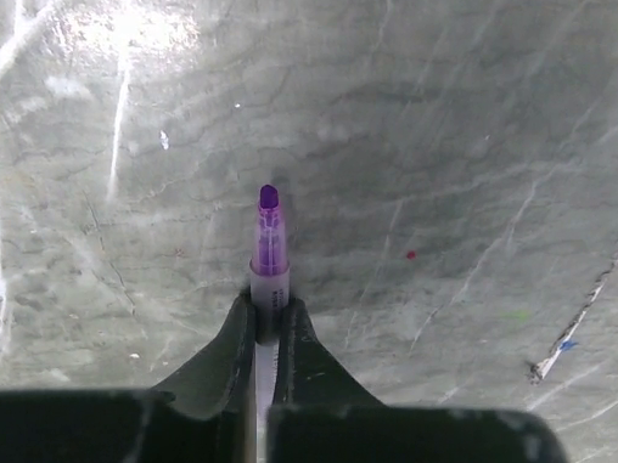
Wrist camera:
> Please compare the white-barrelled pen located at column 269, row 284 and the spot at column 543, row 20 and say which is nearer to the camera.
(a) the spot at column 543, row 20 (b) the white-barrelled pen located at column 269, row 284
a
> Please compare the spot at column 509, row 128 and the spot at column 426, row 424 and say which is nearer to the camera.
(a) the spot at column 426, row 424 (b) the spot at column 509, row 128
a
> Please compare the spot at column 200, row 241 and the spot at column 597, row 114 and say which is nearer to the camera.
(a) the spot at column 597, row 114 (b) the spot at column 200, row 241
a
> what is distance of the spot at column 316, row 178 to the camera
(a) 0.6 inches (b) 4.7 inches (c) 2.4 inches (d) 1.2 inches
b
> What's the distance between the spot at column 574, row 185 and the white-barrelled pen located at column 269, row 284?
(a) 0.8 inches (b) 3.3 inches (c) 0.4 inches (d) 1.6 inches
b
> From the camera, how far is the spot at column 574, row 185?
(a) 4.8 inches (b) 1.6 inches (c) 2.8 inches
a
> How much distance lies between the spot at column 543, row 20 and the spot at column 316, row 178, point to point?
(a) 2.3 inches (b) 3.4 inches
a
